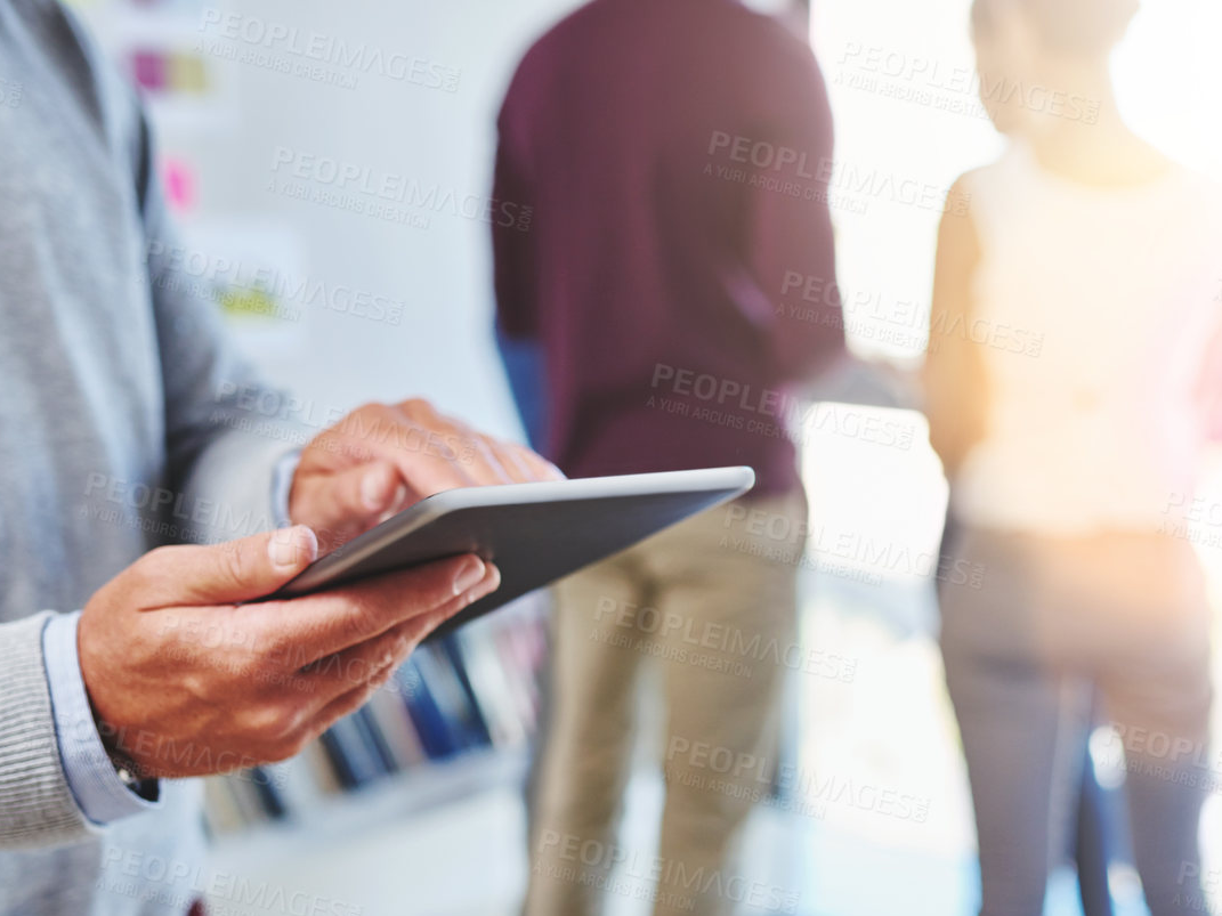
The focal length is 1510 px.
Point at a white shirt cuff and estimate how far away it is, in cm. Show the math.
Pixel: (82, 731)
Edges: (51, 617), (111, 823)
Apparent size = sqrt((111 - 51)^2 + (823 - 617)^2) = 215 px
True size: about 8.6 cm
Distance from the camera = focal length * true size / apparent size = 1510 * 8.6 / 215 = 60.4 cm
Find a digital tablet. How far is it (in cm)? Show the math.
Pixel: (526, 528)
Edges: (266, 598), (755, 478)
Apparent size = sqrt((755 - 266)^2 + (598 - 478)^2) = 504 px
True size: about 20.6 cm
Distance from the camera = focal length * true size / apparent size = 1510 * 20.6 / 504 = 61.7 cm
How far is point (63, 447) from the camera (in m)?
0.760
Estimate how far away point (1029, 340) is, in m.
1.186
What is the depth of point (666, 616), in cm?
138.2
